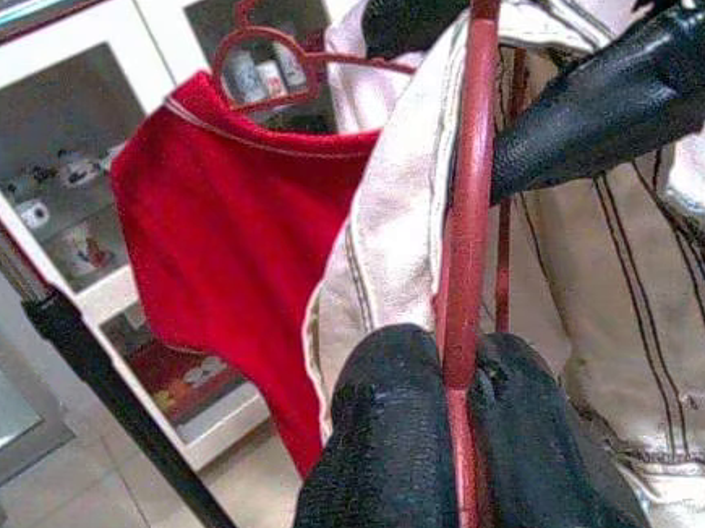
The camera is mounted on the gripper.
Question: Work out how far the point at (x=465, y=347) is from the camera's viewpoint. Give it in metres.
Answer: It's 0.080 metres away.

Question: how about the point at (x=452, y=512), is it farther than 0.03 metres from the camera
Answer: Yes.

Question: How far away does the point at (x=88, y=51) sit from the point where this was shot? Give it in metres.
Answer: The depth is 0.963 metres.

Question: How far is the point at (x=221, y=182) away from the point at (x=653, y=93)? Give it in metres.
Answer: Looks like 0.484 metres.

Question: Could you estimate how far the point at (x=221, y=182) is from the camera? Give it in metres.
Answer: Roughly 0.584 metres.

